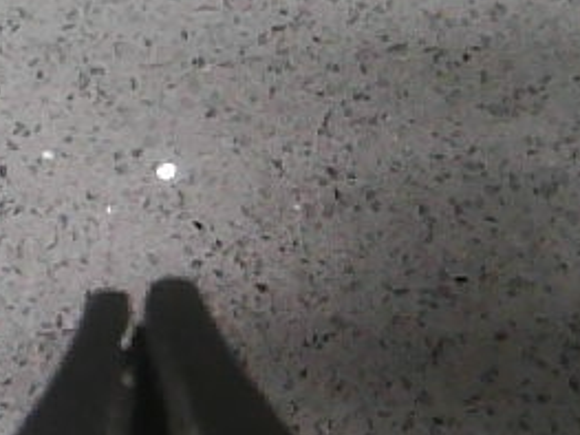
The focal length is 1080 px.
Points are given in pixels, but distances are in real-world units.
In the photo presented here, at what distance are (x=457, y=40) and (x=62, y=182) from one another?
0.099 m

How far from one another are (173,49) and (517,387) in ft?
0.353

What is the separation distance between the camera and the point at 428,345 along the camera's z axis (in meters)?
0.256

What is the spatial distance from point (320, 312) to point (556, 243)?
0.183ft

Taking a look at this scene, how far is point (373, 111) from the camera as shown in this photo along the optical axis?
259 millimetres

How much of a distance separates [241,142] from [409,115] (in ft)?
0.130

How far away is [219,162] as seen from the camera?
254 mm

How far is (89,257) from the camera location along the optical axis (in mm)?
249

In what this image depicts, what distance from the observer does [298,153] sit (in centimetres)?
25.6

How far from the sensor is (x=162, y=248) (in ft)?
0.823

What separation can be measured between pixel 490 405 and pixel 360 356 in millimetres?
30

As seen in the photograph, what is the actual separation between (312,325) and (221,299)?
0.069ft

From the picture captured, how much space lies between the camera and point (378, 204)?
0.844 ft

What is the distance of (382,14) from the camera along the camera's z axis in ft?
0.858

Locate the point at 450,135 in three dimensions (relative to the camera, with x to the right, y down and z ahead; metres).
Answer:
(0.037, -0.019, 0.261)

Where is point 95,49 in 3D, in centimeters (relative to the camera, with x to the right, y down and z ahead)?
(-4.6, -3.9, 25.3)

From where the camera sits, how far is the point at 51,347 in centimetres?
24.6

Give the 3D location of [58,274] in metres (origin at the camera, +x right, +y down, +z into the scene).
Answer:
(-0.053, 0.013, 0.248)
